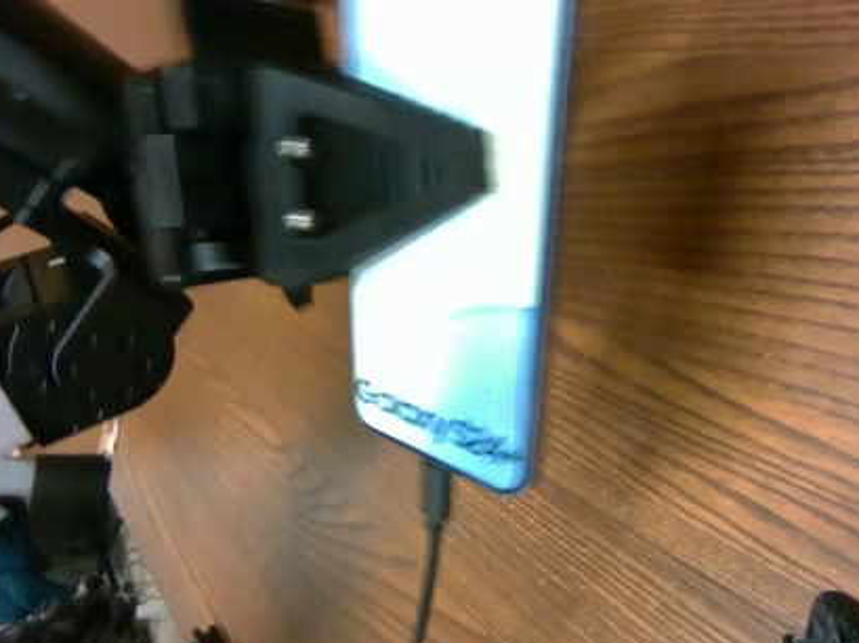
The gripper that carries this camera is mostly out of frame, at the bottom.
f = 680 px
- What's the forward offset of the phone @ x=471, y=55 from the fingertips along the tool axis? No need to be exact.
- About 11 cm.
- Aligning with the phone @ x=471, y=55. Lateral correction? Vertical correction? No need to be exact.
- Left by 0 cm / up by 7 cm.
